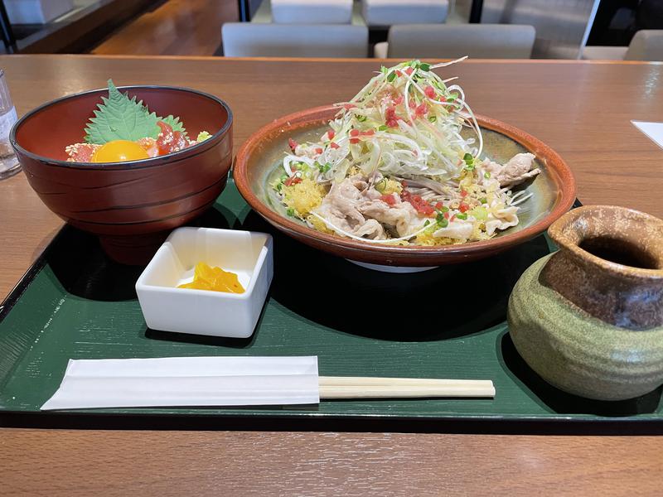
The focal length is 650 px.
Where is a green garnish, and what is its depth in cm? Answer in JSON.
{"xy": [124, 119], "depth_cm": 42.4}
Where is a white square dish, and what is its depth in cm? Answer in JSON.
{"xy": [207, 302], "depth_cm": 33.3}
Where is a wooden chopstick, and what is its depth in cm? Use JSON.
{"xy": [401, 388], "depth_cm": 31.1}
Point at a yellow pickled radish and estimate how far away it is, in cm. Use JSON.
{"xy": [214, 280], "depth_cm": 35.4}
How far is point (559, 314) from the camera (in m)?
0.300
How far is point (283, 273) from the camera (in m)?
0.395
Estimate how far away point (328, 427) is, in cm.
30.6
